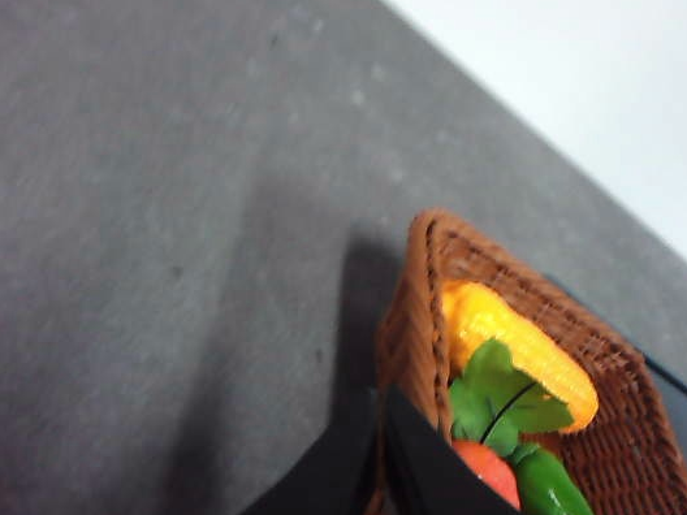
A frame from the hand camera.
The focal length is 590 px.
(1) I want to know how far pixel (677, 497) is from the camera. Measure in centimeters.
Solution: 29.9 cm
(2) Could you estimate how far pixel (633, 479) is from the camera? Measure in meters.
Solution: 0.316 m
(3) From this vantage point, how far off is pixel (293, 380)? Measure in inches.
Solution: 10.3 in
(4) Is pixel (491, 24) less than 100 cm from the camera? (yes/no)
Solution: yes
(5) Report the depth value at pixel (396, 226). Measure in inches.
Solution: 15.7 in
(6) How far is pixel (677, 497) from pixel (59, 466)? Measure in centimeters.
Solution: 29.1 cm
